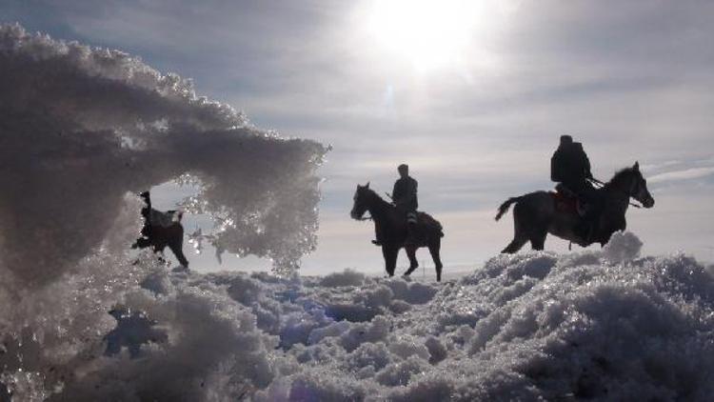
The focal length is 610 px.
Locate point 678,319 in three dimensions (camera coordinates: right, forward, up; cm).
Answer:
(156, 297, -57)

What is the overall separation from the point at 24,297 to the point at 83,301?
0.93ft

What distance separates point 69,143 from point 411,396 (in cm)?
186

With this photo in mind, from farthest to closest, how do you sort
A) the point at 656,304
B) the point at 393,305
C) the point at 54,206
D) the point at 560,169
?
the point at 560,169 → the point at 393,305 → the point at 656,304 → the point at 54,206

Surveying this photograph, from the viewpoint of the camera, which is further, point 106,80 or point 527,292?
point 527,292

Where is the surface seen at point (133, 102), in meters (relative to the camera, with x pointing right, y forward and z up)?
(-0.96, 2.64, 0.42)

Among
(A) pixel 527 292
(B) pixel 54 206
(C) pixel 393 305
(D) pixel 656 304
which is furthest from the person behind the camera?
(C) pixel 393 305

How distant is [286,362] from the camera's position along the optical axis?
328 cm

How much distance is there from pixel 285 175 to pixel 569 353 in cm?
155

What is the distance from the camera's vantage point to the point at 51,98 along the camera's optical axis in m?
2.57

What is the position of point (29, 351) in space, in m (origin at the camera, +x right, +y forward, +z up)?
(-1.34, 2.50, -0.62)

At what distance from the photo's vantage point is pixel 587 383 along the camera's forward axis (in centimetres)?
270

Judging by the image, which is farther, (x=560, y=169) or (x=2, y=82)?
(x=560, y=169)

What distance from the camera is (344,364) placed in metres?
4.07

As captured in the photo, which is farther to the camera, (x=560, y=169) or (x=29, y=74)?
(x=560, y=169)

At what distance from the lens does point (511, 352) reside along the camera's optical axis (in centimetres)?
305

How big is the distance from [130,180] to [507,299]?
3.18 meters

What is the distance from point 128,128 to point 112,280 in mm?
676

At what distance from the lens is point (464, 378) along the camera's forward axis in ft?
9.46

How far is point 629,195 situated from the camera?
14.0 m

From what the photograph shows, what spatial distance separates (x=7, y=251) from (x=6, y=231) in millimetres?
76

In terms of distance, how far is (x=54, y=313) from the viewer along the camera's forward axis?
245 centimetres

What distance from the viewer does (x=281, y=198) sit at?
2.65 m
